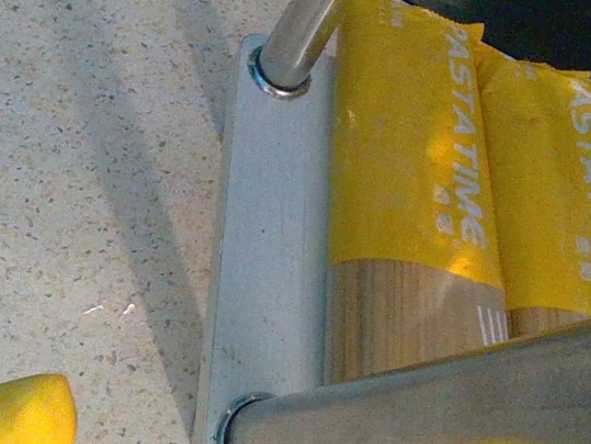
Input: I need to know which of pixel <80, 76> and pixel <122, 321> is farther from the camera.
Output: pixel <80, 76>
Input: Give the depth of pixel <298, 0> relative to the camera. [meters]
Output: 0.195
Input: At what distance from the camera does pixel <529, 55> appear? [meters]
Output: 0.429
